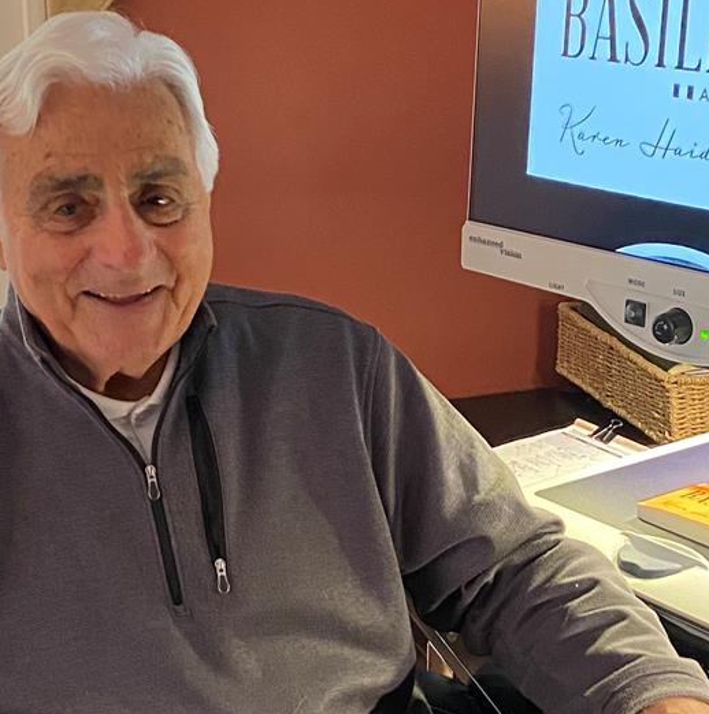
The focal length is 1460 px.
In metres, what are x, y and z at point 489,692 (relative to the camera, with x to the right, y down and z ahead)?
(0.14, 0.34, 1.46)

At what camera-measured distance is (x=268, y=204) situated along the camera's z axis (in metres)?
2.28

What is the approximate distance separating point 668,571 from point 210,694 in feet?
1.53

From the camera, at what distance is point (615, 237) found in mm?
1681

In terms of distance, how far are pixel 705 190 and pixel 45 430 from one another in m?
0.74

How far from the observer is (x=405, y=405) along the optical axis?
57.3 inches

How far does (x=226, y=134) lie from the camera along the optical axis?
223 cm

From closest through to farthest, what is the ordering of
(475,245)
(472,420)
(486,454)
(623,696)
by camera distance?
(623,696) < (486,454) < (475,245) < (472,420)

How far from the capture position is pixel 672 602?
1378mm

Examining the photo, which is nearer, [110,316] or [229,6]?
[110,316]

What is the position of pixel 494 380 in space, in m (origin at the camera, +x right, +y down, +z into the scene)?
(0.24, 0.04, 2.50)

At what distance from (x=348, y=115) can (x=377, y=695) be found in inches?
44.4

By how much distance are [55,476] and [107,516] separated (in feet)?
0.19

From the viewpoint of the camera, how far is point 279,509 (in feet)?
4.55

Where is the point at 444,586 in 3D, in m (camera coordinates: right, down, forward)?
(0.09, 0.23, 1.47)

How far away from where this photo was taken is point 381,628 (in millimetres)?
1412

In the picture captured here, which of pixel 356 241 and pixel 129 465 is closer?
pixel 129 465

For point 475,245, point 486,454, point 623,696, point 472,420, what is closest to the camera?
point 623,696

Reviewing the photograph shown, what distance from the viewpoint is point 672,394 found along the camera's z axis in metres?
1.94

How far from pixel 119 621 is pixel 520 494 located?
43 centimetres

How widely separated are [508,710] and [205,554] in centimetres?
35

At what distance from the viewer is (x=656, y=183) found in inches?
63.8

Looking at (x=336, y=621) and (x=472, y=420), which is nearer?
(x=336, y=621)
